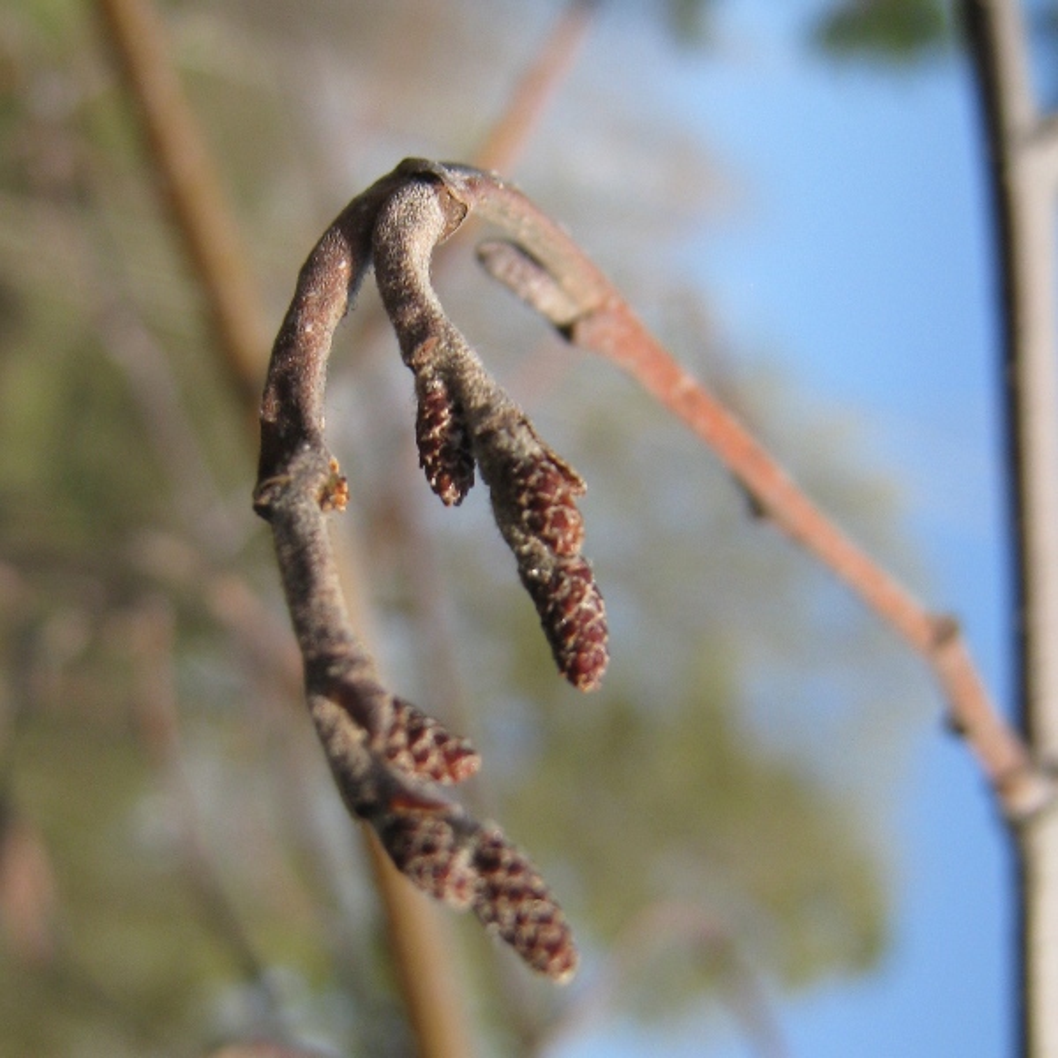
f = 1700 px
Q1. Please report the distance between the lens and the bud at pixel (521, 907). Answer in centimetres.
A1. About 6.2 cm.

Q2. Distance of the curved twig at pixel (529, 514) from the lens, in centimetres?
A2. About 5.9 cm.

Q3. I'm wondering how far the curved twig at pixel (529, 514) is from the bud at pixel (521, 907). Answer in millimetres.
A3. About 15 mm.

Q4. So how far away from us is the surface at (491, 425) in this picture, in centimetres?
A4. About 6.1 cm.

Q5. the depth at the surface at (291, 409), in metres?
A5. About 0.063 m.

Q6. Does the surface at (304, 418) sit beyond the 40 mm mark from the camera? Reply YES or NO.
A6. YES.

